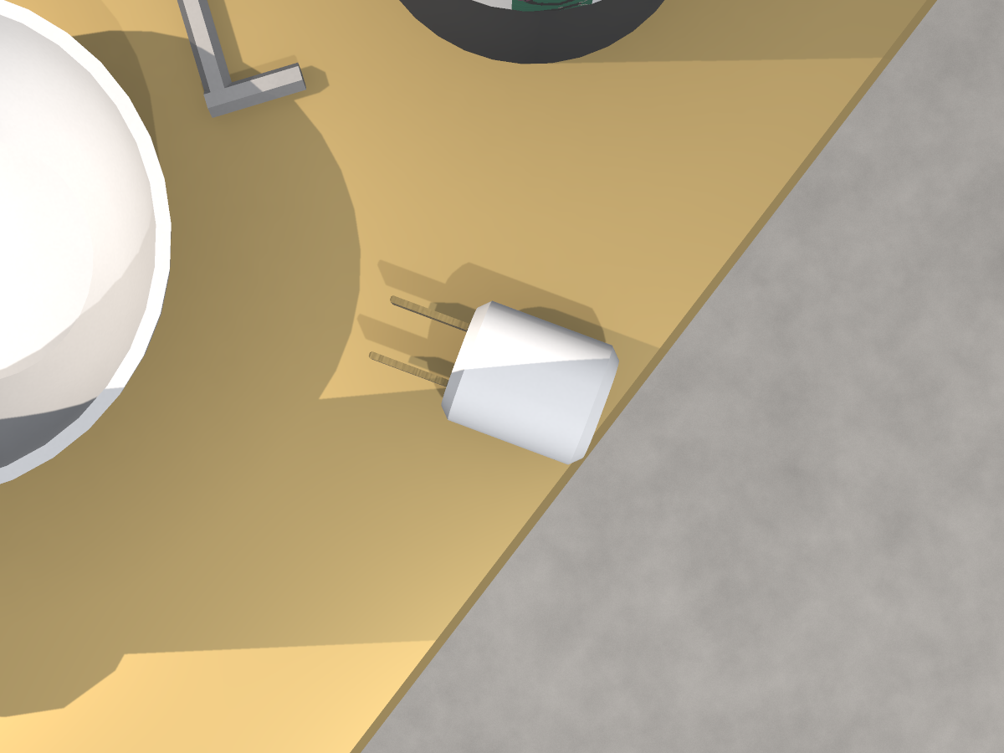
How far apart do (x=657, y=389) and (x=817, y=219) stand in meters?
0.18

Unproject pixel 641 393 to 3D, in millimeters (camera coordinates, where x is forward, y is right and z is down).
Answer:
(1102, 108, 13)

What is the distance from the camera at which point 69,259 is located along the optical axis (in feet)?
1.03

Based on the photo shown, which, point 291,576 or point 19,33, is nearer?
point 19,33

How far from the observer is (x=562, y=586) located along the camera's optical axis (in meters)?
1.10

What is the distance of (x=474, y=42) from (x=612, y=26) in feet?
0.10

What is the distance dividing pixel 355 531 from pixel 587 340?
6.7 centimetres

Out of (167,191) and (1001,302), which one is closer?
(167,191)

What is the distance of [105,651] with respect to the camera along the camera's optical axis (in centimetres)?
31.3

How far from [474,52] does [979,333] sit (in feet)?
2.86

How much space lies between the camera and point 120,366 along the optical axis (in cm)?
28.0

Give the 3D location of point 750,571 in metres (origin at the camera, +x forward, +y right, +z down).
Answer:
(1.096, 0.191, 0.150)

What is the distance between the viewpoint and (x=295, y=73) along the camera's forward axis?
1.027ft

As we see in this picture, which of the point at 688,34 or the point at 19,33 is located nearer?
the point at 19,33

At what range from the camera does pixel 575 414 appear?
0.965 ft

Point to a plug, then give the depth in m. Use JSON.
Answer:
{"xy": [523, 380], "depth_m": 0.294}

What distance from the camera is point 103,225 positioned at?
310 mm

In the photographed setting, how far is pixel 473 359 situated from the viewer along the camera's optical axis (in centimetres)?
29.5
